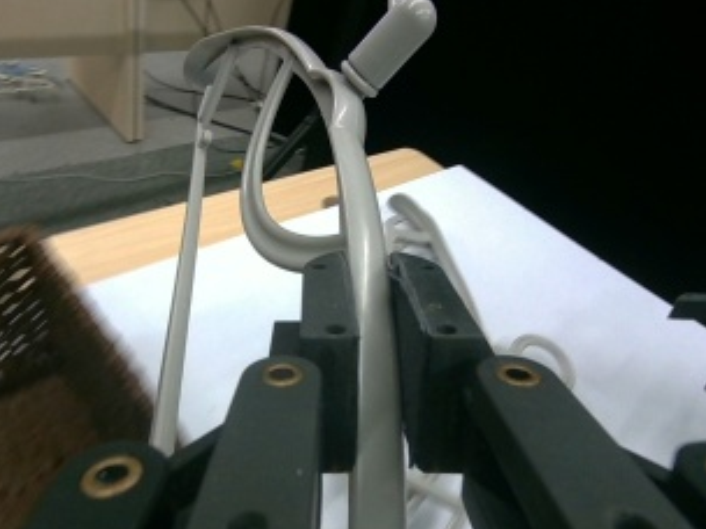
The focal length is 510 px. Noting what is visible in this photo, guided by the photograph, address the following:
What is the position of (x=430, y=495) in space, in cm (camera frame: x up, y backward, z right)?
(-17.1, -37.7, 5.7)

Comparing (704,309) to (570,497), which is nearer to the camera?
(570,497)

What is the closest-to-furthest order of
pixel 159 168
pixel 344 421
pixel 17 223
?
pixel 344 421 < pixel 17 223 < pixel 159 168

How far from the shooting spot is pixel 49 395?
13.54 inches

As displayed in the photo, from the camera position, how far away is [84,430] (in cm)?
33.3

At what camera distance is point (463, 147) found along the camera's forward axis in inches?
52.78

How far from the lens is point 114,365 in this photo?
0.25 metres

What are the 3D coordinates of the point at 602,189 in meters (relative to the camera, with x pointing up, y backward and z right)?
(0.162, -1.100, 0.532)

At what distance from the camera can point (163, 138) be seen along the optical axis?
6.243 ft

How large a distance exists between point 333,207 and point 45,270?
381 mm

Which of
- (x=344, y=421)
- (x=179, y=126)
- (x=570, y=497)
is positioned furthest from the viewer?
(x=179, y=126)

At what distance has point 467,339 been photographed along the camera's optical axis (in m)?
0.07

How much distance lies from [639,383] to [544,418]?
0.56m

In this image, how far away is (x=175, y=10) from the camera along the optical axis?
63.46 inches

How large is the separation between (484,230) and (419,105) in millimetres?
836

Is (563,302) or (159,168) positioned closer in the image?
(563,302)

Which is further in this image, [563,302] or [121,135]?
[121,135]

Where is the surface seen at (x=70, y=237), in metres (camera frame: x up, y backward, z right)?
(0.027, -0.494, -0.285)

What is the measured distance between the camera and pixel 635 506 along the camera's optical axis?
0.05m

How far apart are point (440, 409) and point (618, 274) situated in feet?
2.31

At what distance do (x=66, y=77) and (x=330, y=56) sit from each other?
4.129 ft

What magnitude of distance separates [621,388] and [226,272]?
415 mm

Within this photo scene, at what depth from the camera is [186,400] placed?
377mm
